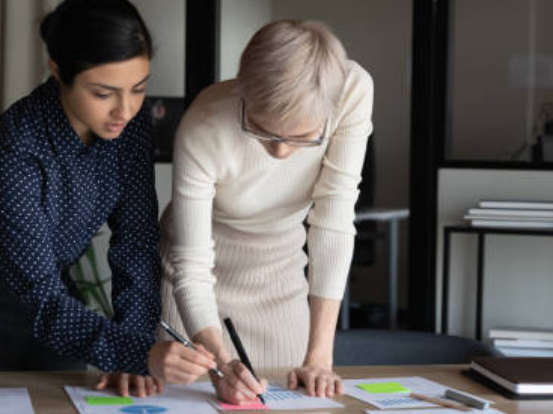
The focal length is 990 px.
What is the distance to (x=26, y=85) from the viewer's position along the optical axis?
4263 millimetres

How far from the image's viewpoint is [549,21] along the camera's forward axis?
392 cm

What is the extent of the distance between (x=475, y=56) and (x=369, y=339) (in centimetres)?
190

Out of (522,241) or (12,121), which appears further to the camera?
(522,241)

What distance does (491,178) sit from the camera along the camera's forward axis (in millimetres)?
3705

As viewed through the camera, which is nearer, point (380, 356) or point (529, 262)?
point (380, 356)

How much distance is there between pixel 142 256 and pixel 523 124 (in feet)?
7.62

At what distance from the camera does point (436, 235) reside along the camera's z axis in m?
3.75

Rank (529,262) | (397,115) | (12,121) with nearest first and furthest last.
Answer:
1. (12,121)
2. (529,262)
3. (397,115)

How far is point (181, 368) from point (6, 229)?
0.38 metres

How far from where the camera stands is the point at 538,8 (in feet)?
12.9

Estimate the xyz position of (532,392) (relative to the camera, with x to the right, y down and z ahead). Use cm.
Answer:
(45, 32, 173)

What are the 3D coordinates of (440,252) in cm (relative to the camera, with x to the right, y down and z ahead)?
(62, 17, 375)

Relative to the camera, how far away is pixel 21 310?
2.03m

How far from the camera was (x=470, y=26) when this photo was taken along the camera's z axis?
3815 millimetres

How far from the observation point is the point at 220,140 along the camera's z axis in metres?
1.91

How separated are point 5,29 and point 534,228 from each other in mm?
2369

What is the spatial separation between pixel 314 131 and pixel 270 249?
0.52 metres

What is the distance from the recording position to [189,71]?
13.1 feet

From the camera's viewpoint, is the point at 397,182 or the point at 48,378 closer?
the point at 48,378

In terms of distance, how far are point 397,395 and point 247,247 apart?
0.58 m

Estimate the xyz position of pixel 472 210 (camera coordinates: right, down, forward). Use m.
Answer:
(0.69, 0.01, 3.54)

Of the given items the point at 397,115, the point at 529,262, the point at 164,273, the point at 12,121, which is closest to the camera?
the point at 12,121
